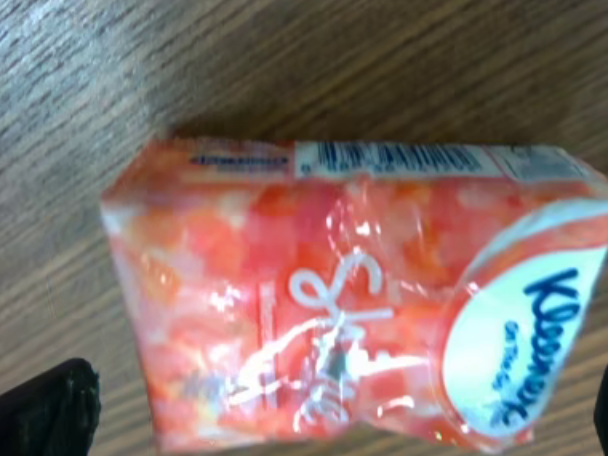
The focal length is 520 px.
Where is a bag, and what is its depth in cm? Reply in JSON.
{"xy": [357, 276], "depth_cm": 7.3}
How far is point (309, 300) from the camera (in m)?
0.074
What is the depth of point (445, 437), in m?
0.088
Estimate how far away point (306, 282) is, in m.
0.073
